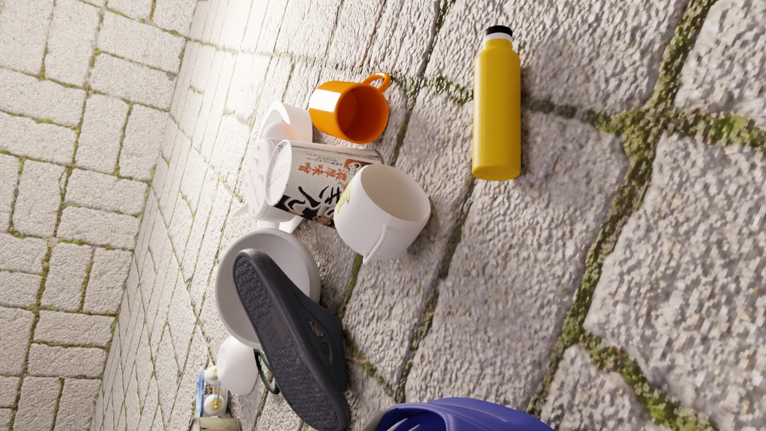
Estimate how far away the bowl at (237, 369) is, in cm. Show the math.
Edges: (233, 337), (233, 393)
True size ≈ 10.1 cm
Apparent size = 393 - 337 = 56 px
Focal length ≈ 550 px
Depth = focal length · true size / apparent size = 550 · 10.1 / 56 = 99.2 cm
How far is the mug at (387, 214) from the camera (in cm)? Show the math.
Edges: (410, 176), (350, 247)
True size ≈ 10.1 cm
Apparent size = √((410 - 350)² + (247 - 176)²) = 93 px
Depth = focal length · true size / apparent size = 550 · 10.1 / 93 = 59.7 cm
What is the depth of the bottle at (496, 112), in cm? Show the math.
Edges: (497, 25), (497, 181)
True size ≈ 14.5 cm
Apparent size = 181 - 25 = 156 px
Depth = focal length · true size / apparent size = 550 · 14.5 / 156 = 51.1 cm
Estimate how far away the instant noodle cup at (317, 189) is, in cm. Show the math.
Edges: (269, 163), (382, 163)
True size ≈ 14.9 cm
Apparent size = 382 - 269 = 113 px
Depth = focal length · true size / apparent size = 550 · 14.9 / 113 = 72.5 cm
